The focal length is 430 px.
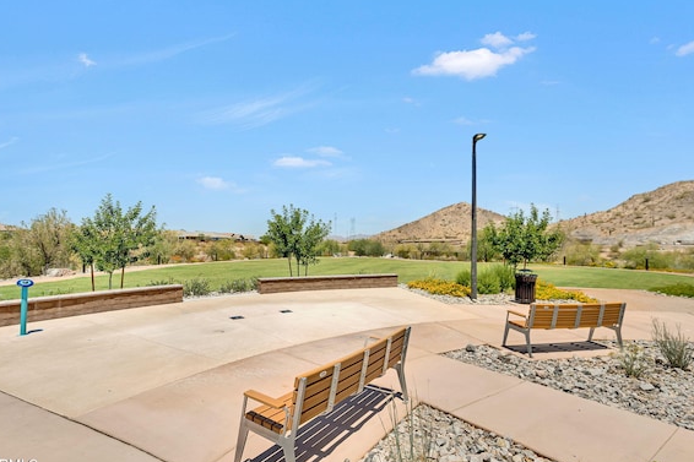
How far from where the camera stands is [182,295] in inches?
474

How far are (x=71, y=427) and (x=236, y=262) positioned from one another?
91.1 feet

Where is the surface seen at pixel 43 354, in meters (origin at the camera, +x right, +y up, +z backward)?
(-4.82, -1.97, -6.76)

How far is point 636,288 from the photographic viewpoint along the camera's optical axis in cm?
1782

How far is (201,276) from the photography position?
22820 millimetres

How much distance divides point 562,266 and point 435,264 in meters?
8.90

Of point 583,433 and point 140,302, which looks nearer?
point 583,433

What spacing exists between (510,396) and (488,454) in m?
1.44

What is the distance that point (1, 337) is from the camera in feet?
25.8

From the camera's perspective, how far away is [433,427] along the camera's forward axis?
14.6 ft

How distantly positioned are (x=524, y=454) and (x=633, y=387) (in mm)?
2952

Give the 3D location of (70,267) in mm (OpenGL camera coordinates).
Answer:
(-18862, -2523, -29017)

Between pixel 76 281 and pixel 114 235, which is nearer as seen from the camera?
pixel 114 235

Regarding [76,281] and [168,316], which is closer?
[168,316]

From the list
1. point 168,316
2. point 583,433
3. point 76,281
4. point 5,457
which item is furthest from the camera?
point 76,281

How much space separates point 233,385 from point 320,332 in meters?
3.41

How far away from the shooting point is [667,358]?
684 centimetres

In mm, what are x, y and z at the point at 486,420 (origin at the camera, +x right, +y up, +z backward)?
(1452, -1989, -4514)

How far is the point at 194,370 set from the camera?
19.8ft

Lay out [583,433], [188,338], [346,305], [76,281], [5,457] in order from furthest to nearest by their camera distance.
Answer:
[76,281] → [346,305] → [188,338] → [583,433] → [5,457]

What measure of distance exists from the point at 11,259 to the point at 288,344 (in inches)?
1137

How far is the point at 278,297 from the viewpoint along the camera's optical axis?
13.3 metres

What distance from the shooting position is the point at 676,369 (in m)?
6.71
